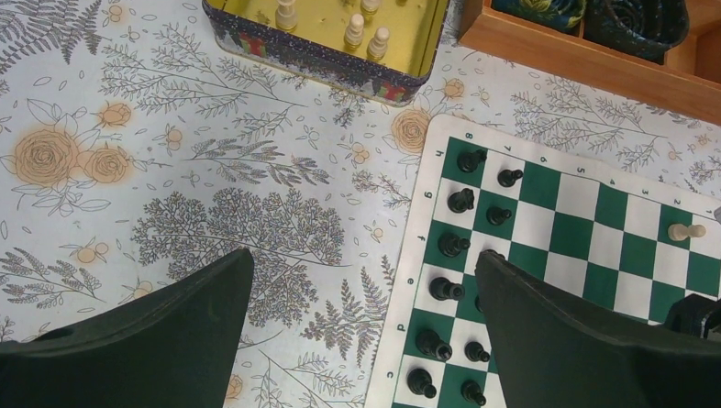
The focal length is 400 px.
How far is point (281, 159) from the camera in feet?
1.034

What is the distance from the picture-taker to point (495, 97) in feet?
1.159

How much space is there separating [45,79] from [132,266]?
15.3 centimetres

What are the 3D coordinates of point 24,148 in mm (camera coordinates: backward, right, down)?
(-288, -241, -39)

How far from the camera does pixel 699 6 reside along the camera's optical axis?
36.3cm

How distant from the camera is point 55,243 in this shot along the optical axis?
0.282 m

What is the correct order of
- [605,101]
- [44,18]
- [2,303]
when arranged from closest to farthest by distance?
1. [2,303]
2. [44,18]
3. [605,101]

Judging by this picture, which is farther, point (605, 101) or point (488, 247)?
point (605, 101)

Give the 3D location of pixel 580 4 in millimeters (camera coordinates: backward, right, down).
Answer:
(-316, 179, -163)

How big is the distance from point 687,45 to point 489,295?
0.436 meters

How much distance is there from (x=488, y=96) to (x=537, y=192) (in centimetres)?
9.7

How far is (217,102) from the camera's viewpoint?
1.030 ft

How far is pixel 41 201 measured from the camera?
11.20 inches

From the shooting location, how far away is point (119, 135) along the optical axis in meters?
0.299

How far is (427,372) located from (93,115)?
12.62 inches

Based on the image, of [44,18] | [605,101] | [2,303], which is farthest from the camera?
[605,101]

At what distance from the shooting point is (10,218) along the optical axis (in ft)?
0.919

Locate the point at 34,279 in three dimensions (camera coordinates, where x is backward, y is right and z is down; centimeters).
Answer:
(-27.7, -22.7, 5.2)

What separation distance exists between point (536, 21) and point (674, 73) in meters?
0.134

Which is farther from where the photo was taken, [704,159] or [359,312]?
[704,159]

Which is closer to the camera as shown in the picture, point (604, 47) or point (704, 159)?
point (604, 47)

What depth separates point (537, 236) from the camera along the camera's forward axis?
0.340 metres

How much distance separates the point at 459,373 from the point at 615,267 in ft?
0.576
